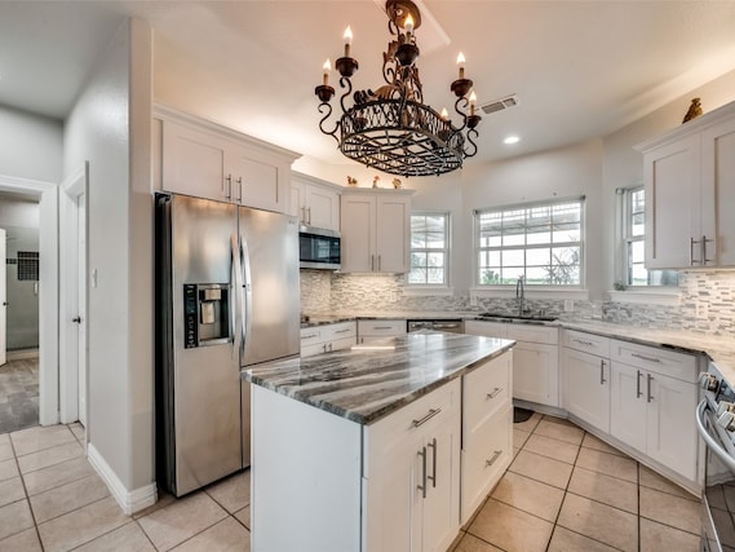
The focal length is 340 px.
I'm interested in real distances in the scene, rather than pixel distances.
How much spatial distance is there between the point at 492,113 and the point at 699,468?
9.55 ft

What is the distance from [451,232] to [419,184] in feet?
2.46

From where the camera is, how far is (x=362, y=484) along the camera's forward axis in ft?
3.52

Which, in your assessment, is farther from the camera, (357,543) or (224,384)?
(224,384)

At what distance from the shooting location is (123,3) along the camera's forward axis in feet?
5.97

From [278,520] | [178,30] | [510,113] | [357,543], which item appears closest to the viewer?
[357,543]

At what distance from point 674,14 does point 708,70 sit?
2.95 feet

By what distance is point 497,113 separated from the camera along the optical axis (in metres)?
3.03

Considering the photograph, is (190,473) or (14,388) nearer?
(190,473)

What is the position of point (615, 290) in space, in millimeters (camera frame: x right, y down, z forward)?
(2421, 139, 3342)

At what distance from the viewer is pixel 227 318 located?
2.22 m

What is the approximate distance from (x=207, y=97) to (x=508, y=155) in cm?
322

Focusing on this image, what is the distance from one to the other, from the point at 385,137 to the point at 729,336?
2903mm

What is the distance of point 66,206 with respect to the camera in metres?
3.02

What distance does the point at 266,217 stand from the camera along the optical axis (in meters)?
2.47

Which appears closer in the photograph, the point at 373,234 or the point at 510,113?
the point at 510,113

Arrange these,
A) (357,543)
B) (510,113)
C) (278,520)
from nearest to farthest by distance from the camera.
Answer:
(357,543)
(278,520)
(510,113)

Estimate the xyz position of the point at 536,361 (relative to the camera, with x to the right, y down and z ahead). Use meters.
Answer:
(1.66, 0.84, 3.34)

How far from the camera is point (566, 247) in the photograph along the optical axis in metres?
3.80

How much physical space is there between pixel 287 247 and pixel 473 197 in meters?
2.68

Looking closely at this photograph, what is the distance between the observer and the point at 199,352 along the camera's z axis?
208 centimetres

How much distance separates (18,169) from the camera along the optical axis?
2828 mm

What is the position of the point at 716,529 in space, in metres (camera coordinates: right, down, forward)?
(1.28, 0.93, 1.26)
